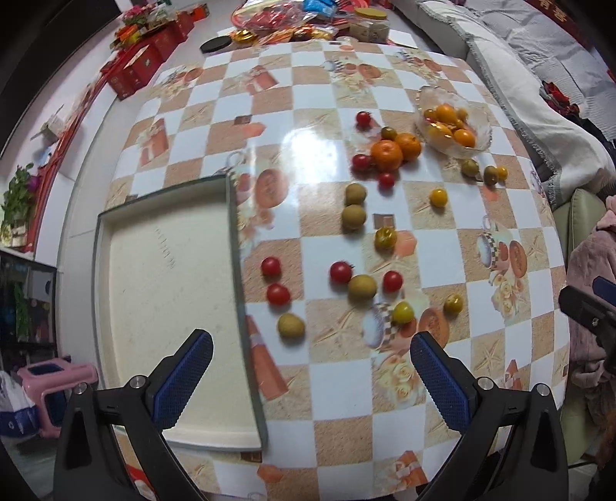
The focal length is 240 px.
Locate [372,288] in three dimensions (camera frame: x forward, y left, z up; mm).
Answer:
(217, -59, -24)

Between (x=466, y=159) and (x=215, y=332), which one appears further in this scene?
(x=466, y=159)

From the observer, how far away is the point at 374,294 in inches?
8.59

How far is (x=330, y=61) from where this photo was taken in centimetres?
31.8

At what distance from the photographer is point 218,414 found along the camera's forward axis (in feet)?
0.69

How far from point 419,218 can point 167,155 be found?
1.182 feet

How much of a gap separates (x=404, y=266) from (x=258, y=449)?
24.1 centimetres

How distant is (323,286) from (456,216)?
18.7 cm

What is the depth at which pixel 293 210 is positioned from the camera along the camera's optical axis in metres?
0.26

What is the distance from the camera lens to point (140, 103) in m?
0.31

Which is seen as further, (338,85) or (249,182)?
(338,85)

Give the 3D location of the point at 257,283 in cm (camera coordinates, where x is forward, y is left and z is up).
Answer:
(24.2, 5.5, -2.1)

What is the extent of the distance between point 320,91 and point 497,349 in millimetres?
441

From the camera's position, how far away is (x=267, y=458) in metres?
0.20

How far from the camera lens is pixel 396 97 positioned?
0.30 meters

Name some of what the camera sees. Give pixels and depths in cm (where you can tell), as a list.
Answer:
- empty cream tray [161,262]: 24.3 cm
- glass bowl [482,142]

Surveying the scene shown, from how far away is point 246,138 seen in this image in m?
0.28
